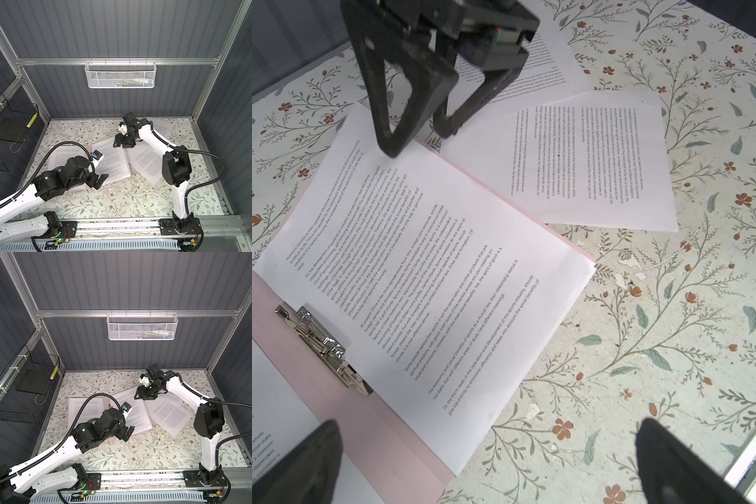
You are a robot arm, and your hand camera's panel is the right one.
> How far is the pink folder at (379, 430) from the end of the gripper fingers, in inches? Tell me briefly.
About 9.3 in straight-line.
